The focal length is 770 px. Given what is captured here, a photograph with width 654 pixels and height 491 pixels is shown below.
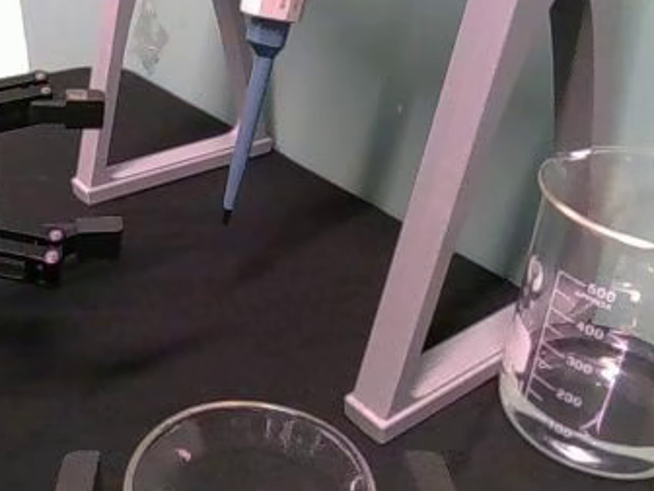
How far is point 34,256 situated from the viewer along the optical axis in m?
0.28

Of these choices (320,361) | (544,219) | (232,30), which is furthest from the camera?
(232,30)

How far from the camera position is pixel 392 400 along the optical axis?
345mm

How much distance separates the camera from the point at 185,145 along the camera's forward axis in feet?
2.05

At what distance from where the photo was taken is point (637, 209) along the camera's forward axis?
36.7 cm

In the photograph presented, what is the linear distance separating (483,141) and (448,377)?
0.12 meters

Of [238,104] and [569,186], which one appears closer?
[569,186]

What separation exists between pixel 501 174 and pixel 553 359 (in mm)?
157

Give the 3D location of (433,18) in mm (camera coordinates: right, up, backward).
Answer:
(62, 135, -465)

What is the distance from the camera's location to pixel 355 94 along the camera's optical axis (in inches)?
21.02

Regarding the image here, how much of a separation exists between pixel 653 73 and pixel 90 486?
0.33m

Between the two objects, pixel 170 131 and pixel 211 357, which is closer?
pixel 211 357

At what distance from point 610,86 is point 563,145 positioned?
0.03 meters

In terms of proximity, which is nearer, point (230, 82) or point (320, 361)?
point (320, 361)

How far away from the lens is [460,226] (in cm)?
32.1

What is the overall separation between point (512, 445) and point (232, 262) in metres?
0.20

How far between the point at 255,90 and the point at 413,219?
0.344 ft

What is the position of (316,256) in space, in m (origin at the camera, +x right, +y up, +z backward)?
(-0.008, -0.007, -0.486)

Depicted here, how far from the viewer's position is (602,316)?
311 mm

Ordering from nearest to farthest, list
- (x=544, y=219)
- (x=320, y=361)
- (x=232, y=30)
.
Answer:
(x=544, y=219) < (x=320, y=361) < (x=232, y=30)

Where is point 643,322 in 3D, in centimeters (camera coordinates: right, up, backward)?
(11.7, -2.9, -30.6)

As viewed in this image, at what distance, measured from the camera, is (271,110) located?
23.97 inches

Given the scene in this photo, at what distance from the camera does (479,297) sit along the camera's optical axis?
0.46m
